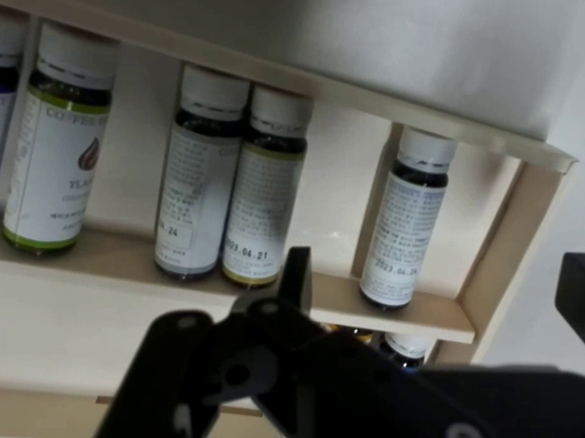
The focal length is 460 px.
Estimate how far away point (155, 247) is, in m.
0.178
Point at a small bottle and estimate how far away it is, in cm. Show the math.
Location: (210, 124)
Opposite edges: (179, 278), (220, 73)
Apparent size = √((220 − 179)² + (278 − 73)²) = 209 px
True size ≈ 7.8 cm
Depth = focal length × true size ÷ apparent size = 460 × 7.8 ÷ 209 = 17.2 cm
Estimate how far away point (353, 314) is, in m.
0.198
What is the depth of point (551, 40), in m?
0.186
